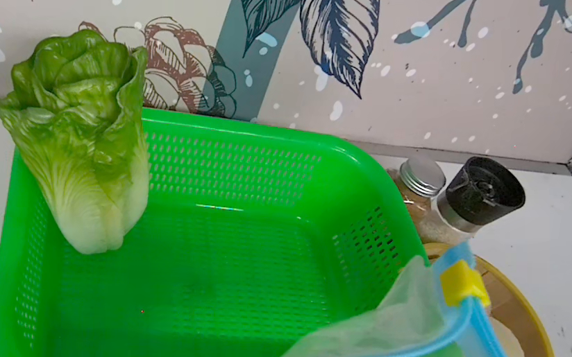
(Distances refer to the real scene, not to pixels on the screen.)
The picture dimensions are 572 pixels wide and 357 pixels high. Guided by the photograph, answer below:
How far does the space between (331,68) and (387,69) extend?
7.9 cm

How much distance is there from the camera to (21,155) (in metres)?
0.337

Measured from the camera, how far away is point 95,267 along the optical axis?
420mm

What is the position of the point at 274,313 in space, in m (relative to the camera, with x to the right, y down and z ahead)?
(-0.015, 0.129, 0.486)

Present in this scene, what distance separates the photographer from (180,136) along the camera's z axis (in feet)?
1.509

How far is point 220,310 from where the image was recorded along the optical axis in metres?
0.459

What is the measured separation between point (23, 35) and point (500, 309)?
579 mm

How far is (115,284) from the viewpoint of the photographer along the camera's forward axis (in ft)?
1.380

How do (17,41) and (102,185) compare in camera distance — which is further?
(17,41)

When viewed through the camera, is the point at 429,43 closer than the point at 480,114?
Yes

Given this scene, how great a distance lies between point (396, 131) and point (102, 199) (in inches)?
20.83

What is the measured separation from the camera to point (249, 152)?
50.0 centimetres

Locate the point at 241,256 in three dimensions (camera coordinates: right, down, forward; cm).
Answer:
(-5.0, 7.8, 50.8)

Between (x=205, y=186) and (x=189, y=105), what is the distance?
0.156 meters

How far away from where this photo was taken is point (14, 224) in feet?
1.023

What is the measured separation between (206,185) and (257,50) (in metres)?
0.188

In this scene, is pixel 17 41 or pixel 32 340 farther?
pixel 17 41

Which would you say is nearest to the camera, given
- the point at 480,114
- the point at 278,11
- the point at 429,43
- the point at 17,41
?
the point at 17,41

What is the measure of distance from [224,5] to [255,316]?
32.6 cm

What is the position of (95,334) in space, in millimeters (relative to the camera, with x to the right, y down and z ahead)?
(-168, 131, 384)

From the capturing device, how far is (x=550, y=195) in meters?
0.834

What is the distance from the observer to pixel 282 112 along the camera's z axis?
689 mm

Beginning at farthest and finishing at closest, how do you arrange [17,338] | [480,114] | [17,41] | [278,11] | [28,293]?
[480,114], [278,11], [17,41], [28,293], [17,338]
